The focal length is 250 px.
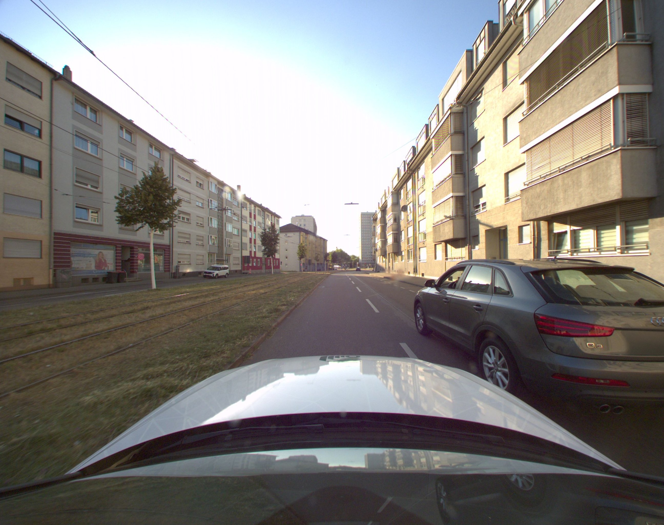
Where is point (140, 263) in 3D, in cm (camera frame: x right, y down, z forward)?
(-2091, 21, 2648)

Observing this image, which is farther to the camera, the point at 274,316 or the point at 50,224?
the point at 50,224

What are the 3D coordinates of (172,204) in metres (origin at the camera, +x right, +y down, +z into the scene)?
(-10.16, -3.44, 15.40)

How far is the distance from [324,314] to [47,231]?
902 inches

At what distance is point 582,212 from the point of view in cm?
837

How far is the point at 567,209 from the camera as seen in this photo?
7951 mm

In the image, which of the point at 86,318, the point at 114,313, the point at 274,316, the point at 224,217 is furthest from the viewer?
the point at 224,217

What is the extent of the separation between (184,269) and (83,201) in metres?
13.6

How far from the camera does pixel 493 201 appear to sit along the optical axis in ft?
43.5

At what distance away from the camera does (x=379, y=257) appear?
173ft

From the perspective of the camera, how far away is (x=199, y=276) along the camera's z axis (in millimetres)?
35854

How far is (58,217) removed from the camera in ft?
60.5

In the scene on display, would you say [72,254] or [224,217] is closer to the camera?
[72,254]

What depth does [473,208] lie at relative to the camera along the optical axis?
15360mm

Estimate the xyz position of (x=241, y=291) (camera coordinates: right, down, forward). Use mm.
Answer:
(-5678, 1765, 14771)

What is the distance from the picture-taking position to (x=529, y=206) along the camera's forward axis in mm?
9543

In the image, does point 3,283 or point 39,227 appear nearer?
point 3,283

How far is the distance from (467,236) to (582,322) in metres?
15.7

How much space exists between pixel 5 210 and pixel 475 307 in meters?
26.1

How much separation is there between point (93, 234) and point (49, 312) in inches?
678

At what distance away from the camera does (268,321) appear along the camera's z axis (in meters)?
6.24

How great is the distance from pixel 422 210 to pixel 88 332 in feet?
80.0

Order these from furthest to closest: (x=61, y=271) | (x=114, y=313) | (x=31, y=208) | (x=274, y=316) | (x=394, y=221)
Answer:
(x=394, y=221), (x=61, y=271), (x=31, y=208), (x=114, y=313), (x=274, y=316)
